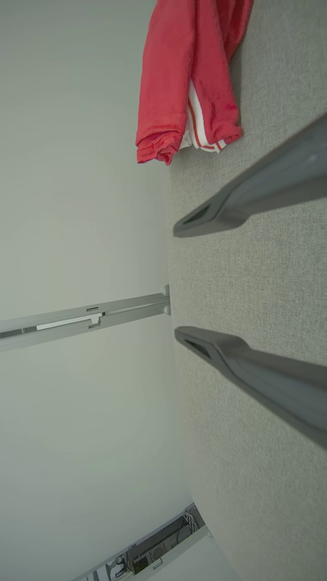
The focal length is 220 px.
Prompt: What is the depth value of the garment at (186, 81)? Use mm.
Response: 230

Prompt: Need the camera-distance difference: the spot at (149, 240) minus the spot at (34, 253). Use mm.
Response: 143

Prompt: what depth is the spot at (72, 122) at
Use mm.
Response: 593

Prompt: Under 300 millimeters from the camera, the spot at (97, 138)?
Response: no

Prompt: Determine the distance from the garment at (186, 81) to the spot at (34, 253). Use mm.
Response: 536

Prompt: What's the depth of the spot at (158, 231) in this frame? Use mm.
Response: 753

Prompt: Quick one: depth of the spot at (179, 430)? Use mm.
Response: 921

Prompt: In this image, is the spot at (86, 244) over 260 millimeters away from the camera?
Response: yes

